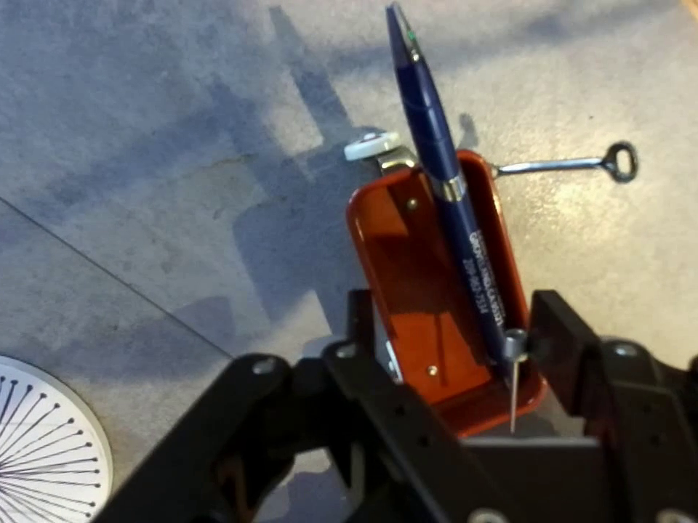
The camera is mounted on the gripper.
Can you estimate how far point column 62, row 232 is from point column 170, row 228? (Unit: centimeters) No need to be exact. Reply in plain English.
Around 4 centimetres.
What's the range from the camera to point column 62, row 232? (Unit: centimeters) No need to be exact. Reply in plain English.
20 centimetres.
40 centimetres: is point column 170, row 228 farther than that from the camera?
No
